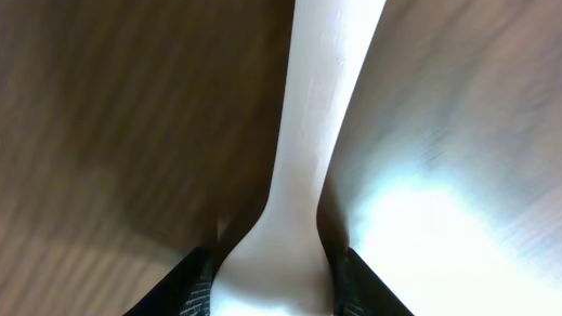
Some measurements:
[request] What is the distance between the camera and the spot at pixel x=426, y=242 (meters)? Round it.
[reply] ~0.09 m.
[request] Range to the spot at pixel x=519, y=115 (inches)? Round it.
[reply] ~3 in.
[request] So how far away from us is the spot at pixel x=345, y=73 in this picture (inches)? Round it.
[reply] ~3 in.
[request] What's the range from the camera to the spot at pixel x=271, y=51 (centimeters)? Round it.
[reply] ~8 cm.
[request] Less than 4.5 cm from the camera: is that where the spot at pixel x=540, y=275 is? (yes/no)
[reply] No.
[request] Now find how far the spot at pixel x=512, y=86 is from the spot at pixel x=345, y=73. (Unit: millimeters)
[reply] ~37 mm.
